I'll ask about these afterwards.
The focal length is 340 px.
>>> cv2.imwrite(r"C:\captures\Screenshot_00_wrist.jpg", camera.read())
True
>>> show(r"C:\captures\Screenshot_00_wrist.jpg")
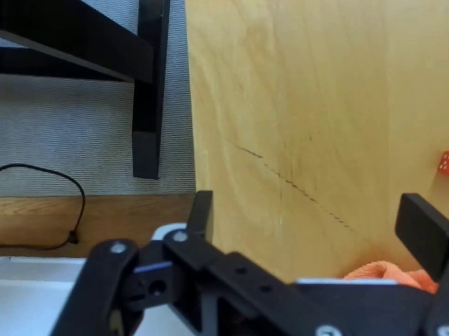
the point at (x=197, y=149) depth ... 271 millimeters
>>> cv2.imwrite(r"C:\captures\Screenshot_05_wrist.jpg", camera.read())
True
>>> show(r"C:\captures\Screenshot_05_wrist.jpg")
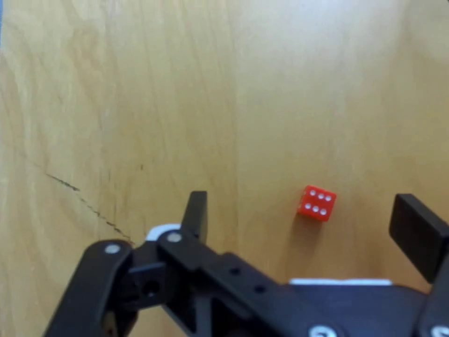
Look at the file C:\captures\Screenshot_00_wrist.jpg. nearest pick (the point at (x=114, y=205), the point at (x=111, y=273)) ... the point at (x=111, y=273)
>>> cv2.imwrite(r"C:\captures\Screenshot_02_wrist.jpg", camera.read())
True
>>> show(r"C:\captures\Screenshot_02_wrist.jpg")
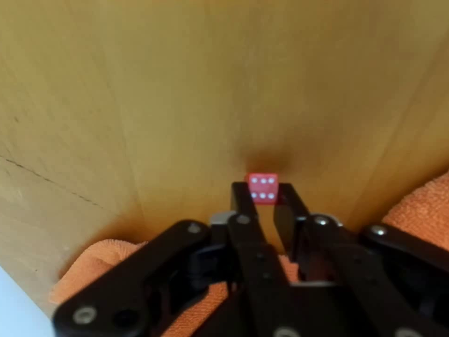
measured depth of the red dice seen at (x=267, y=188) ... 170 millimeters
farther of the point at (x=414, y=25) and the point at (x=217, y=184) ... the point at (x=217, y=184)
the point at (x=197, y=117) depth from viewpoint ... 158 millimeters
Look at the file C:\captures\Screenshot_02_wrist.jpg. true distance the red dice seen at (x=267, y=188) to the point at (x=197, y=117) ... 49 millimeters
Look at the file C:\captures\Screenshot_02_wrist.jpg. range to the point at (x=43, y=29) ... 130 millimeters
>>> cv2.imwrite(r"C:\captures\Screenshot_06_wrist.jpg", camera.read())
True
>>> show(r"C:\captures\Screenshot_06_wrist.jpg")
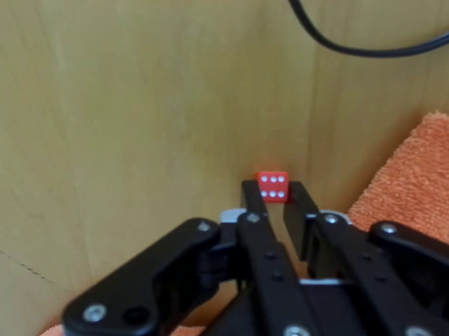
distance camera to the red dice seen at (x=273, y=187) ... 172 millimeters
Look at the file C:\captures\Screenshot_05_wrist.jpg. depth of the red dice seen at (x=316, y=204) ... 172 millimeters
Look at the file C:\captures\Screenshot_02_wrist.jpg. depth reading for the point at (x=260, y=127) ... 160 millimeters
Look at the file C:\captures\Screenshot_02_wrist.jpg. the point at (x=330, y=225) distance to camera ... 127 millimeters
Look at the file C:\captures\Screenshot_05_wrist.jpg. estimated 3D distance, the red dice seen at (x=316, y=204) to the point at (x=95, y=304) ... 118 millimeters
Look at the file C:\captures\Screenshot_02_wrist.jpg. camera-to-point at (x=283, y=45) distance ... 131 millimeters
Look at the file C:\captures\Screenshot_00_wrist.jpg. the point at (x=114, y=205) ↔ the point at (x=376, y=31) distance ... 1053 millimeters
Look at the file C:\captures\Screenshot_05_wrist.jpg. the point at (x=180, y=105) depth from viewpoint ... 199 millimeters
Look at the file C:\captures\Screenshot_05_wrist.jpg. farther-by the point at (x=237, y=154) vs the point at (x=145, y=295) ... 77 millimeters
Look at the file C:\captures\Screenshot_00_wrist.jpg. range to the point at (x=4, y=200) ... 1225 millimeters
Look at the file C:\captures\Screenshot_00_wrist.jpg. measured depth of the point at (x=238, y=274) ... 89 millimeters
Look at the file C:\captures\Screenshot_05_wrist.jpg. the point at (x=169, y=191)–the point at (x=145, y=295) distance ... 83 millimeters
